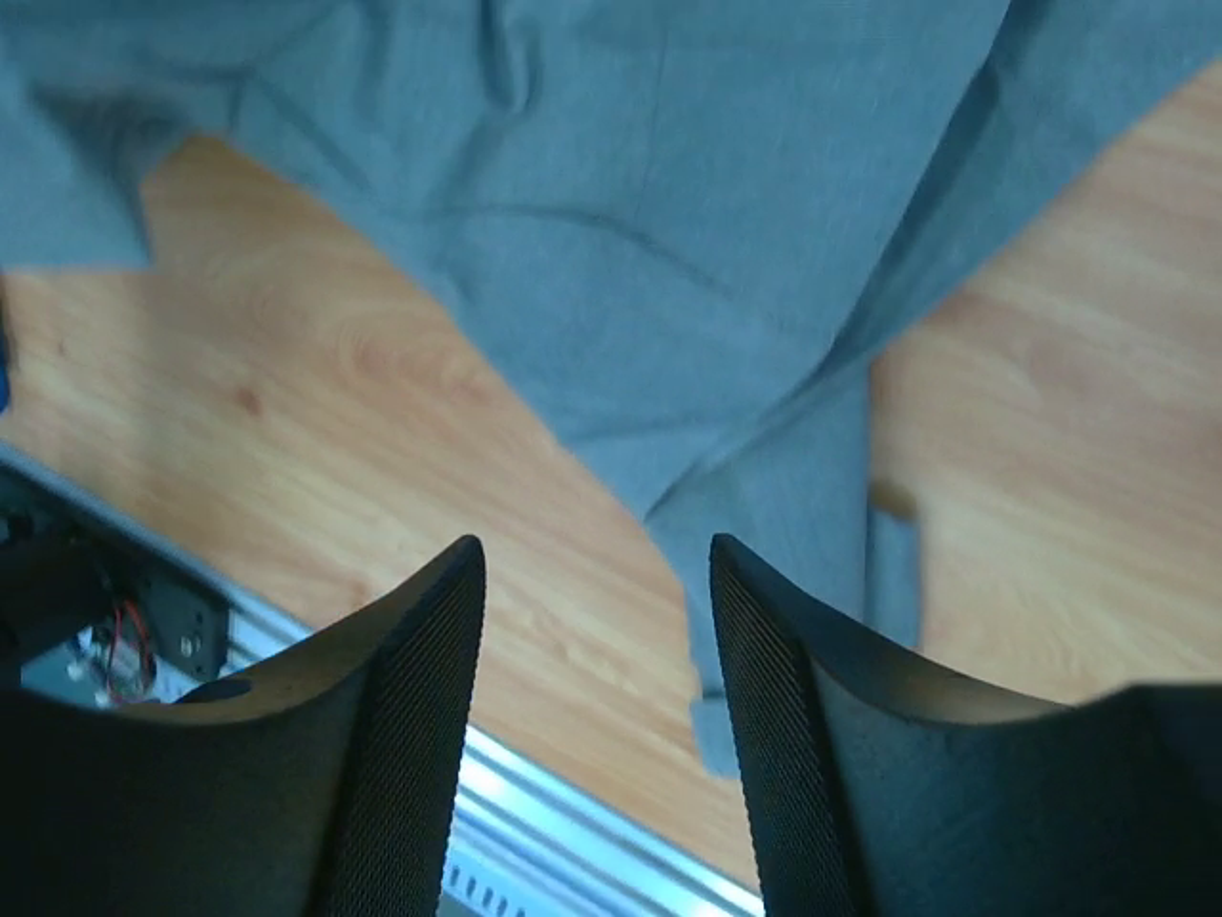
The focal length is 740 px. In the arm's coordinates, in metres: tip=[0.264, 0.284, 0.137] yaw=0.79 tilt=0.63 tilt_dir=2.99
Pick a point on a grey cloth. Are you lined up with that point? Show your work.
Grey cloth: pixel (680, 209)
Going straight down, the gripper lands at: (726, 413)
Offset right in the image ≈ -0.021 m
Offset up in the image ≈ 0.062 m
Image right, in the arm's axes = (cos(yaw), sin(yaw)) = (cos(0.79), sin(0.79)) = (0.704, 0.710)
Image up, in the arm's axes = (-sin(yaw), cos(yaw)) = (-0.710, 0.704)
Move = offset right × image right + offset up × image up = -0.021 × (0.704, 0.710) + 0.062 × (-0.710, 0.704) = (-0.059, 0.029) m
Goal = tip + move = (0.264, 0.284) + (-0.059, 0.029) = (0.205, 0.313) m
Distance to move = √((-0.059)² + 0.029²) = 0.066 m
Lined up (within 0.02 m)? 0.066 ≥ 0.02, so no
